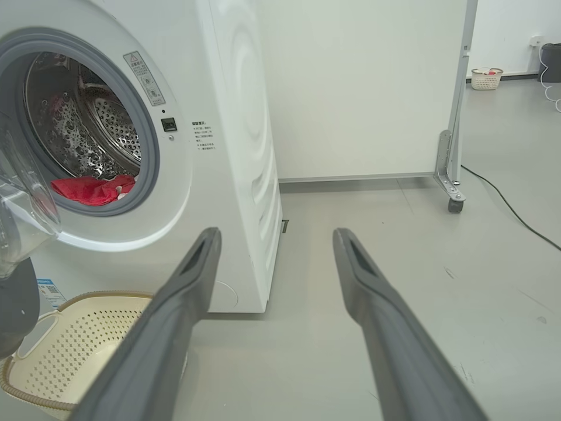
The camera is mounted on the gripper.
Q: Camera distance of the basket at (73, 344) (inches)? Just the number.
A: 21.4
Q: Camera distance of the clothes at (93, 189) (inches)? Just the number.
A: 22.2
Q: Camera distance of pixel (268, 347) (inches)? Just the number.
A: 22.7
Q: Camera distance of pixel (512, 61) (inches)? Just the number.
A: 86.6
